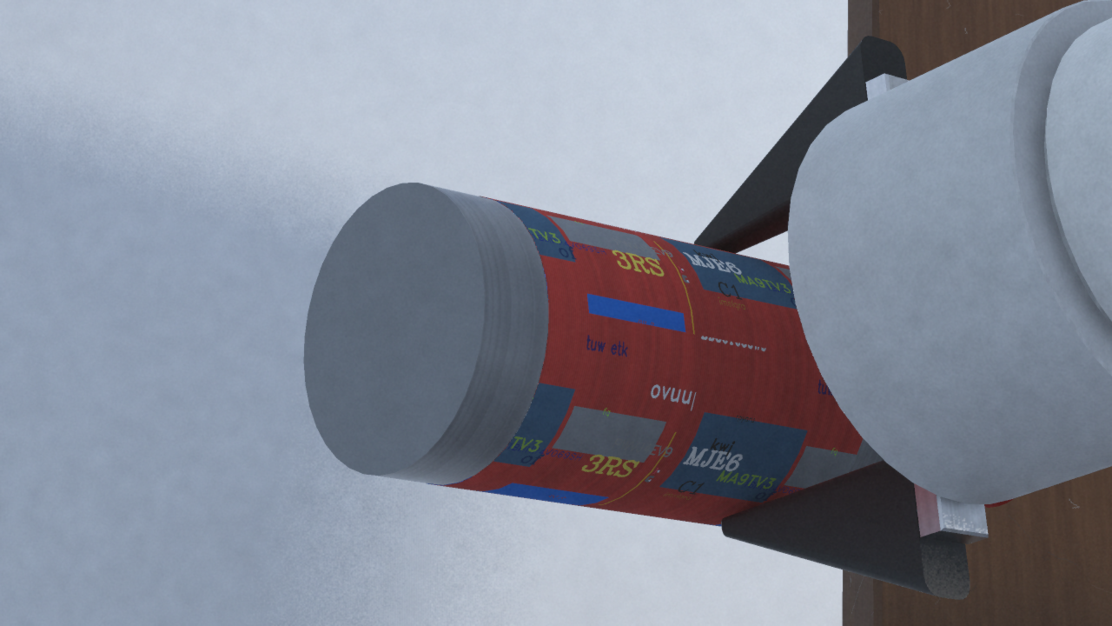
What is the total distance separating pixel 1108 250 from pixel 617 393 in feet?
0.337

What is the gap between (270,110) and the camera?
2.006 meters

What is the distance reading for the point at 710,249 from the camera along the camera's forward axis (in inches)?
23.48

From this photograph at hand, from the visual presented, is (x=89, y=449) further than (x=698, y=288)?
Yes

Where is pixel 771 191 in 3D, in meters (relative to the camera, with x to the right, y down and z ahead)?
(0.043, -0.024, 0.599)

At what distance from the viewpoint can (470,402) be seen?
53.8 centimetres

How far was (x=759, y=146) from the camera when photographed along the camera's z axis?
214.7 cm

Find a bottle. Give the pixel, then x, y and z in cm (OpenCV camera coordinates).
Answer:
(565, 362), at (0.2, 0.9, 54.8)

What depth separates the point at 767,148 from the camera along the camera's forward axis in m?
2.148

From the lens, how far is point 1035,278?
0.502 meters

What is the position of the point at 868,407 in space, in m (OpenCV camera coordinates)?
(0.055, 0.017, 0.535)

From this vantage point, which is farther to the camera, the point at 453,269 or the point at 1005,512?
the point at 1005,512

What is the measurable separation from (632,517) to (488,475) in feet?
4.183

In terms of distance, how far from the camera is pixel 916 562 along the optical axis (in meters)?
0.552

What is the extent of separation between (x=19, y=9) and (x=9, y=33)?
0.090 feet

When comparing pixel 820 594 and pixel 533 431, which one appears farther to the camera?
pixel 820 594

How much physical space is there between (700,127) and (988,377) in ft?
5.351

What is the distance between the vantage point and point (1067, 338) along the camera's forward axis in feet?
1.651
